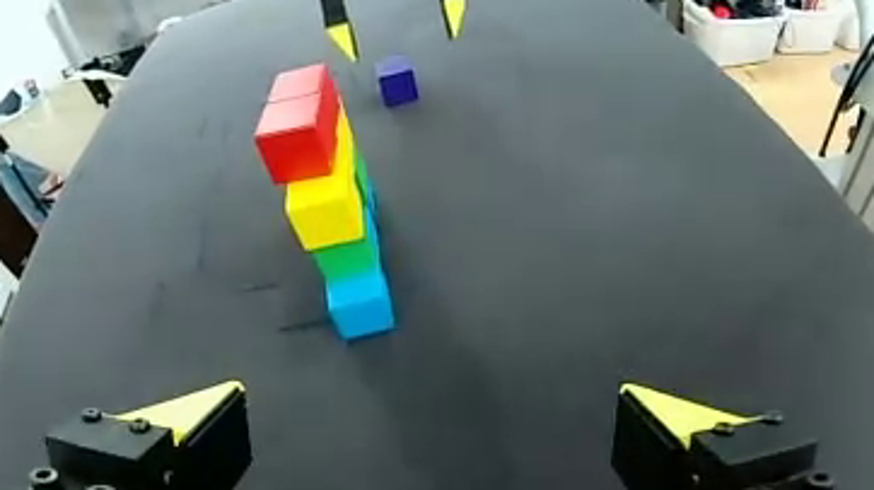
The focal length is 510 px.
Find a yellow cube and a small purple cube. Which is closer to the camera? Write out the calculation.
Yellow cube: pixel (322, 206), depth ≈ 23.1 cm
Small purple cube: pixel (397, 80), depth ≈ 42.6 cm
Comparison: 23.1 < 42.6
Answer: yellow cube
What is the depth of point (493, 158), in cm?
37.0
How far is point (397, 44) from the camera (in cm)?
53.0
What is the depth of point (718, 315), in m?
0.25
